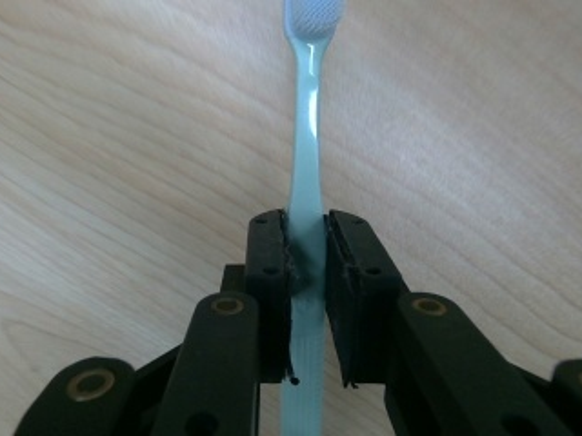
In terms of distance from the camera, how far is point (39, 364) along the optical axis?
0.470 feet

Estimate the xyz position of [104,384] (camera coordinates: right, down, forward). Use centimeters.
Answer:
(-2.7, 2.4, 5.5)

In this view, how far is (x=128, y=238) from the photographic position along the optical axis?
0.138m

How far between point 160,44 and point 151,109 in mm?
22

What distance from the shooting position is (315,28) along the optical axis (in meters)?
0.123

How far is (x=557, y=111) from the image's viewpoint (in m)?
0.129

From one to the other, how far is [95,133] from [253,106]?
5.6 cm

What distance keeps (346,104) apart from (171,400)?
0.352 feet

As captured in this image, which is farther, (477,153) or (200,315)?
(477,153)

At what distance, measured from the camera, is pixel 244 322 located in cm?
6.6

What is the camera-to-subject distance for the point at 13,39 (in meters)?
0.130

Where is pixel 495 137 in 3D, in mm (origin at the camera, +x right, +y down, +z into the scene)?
(66, -26, 131)

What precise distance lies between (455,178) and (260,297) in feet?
0.286

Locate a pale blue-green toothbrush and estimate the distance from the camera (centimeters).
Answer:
(306, 137), 12.9 centimeters

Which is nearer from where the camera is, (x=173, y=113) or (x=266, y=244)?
(x=266, y=244)

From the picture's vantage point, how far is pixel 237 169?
0.134 meters

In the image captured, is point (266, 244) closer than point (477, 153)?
Yes

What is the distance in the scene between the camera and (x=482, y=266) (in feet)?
0.448
